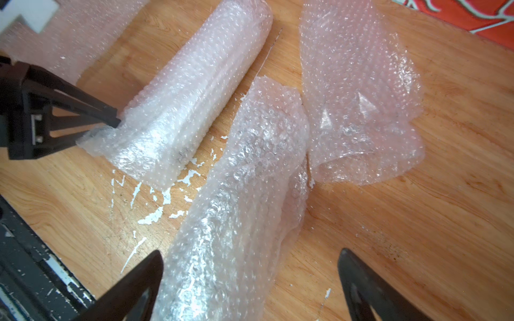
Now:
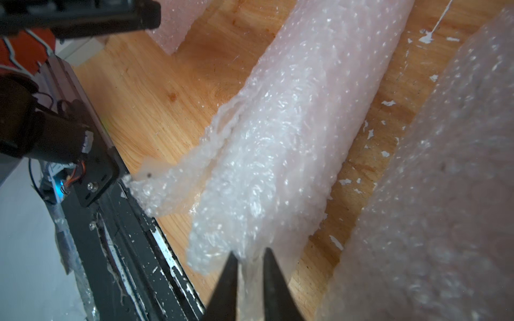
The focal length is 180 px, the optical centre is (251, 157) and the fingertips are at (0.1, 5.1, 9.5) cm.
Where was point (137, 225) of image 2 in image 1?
[27, 259]
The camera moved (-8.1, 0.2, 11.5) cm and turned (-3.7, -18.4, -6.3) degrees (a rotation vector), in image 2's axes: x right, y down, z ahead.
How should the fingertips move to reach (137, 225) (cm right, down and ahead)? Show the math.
Same point in image 1: (27, 259)
Lens distortion: small, but non-square pixels can throw off triangulation
Depth ≈ 23.3 cm
Right of the camera ≈ -14.9 cm
Down from the camera ≈ 8.3 cm
Offset = (right, down, depth) - fingertips = (-14.9, 8.3, 23.3) - (0.1, 5.1, 9.5) = (-15.0, 3.2, 13.8) cm
Would closing now pinch that exact spot? no
